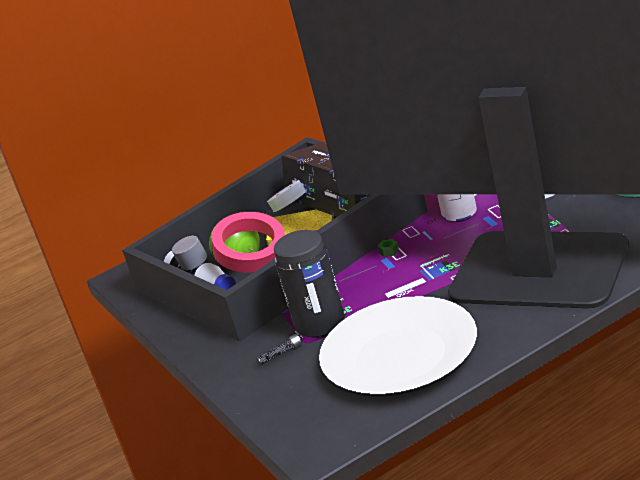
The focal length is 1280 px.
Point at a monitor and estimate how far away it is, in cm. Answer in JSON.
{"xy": [487, 124], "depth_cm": 160.7}
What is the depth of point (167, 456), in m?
2.44
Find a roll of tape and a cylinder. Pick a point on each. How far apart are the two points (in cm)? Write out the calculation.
Roll of tape: pixel (286, 196), depth ≈ 192.8 cm
Cylinder: pixel (189, 253), depth ≈ 185.6 cm
Difference in the image plane ≈ 16.3 cm
Depth difference = 192.8 - 185.6 = 7.2 cm
Straight-line distance = √(difference in the image plane² + depth difference²) = √(16.3² + 7.2²) = 17.8 cm
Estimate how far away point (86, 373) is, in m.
3.37
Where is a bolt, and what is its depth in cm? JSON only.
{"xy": [280, 349], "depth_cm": 170.2}
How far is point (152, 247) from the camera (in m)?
1.93
